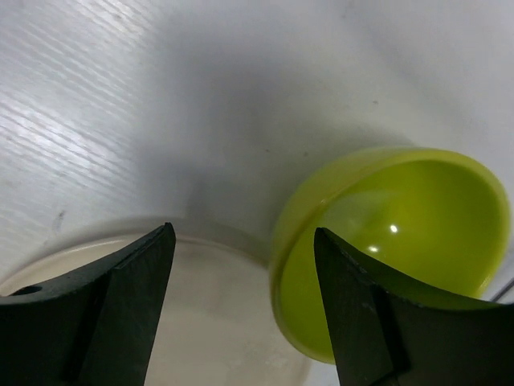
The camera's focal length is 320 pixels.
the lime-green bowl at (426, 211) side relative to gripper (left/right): right
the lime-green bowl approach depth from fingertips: 2.4 cm
